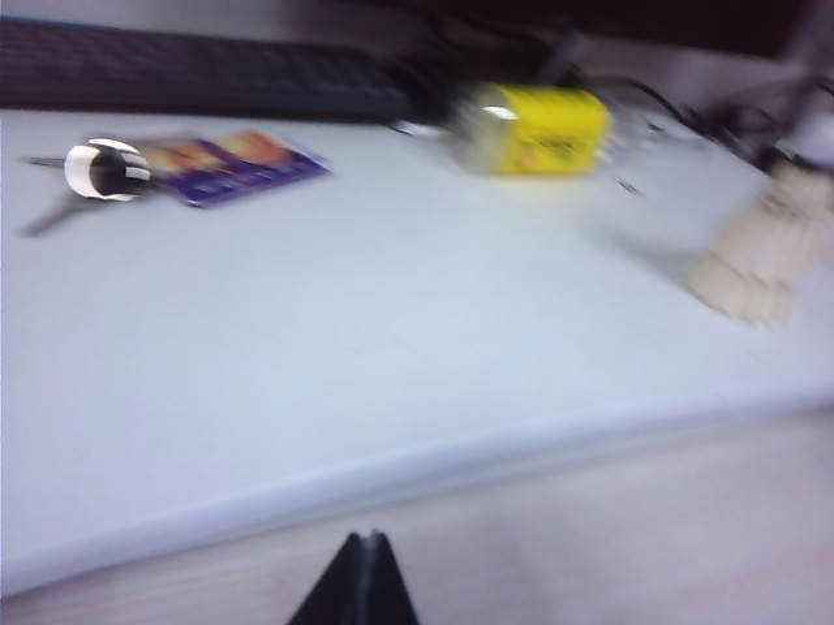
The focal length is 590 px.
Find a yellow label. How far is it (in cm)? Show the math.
Pixel: (554, 137)
Opposite edges: (553, 89), (553, 172)
Apparent size = 172 - 89 = 83 px
Physical size ~ 6.0 cm
Depth = focal length * physical size / apparent size = 590 * 6.0 / 83 = 42.7 cm
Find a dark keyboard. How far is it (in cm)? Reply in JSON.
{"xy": [56, 65], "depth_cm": 38.0}
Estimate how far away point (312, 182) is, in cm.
37.7
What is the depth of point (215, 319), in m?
0.256
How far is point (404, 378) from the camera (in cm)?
25.0
